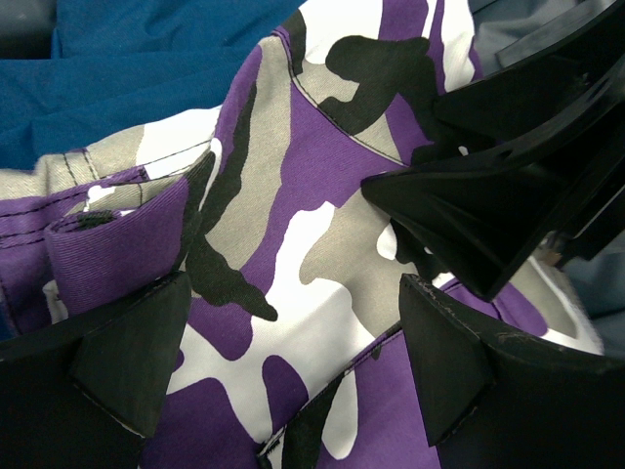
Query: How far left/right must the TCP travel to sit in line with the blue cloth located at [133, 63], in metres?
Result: About 0.059 m to the left.
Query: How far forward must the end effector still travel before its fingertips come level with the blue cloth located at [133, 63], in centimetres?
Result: 5.8 cm ahead.
